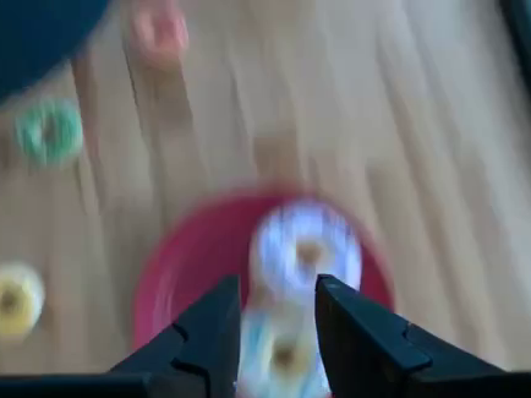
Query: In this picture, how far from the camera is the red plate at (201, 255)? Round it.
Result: Roughly 31 cm from the viewpoint.
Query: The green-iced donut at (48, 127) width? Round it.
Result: That'd be about 5 cm.
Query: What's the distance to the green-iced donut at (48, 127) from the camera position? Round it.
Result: The camera is 31 cm from the green-iced donut at (48, 127).
